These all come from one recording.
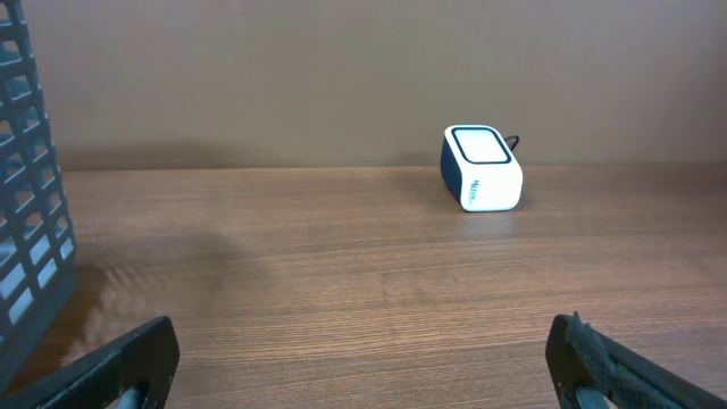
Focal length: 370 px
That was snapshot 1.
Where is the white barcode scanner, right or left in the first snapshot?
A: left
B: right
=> B
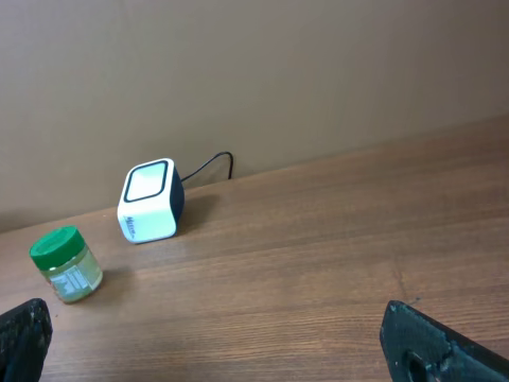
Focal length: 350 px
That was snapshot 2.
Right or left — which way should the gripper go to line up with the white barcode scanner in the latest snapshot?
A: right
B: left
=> B
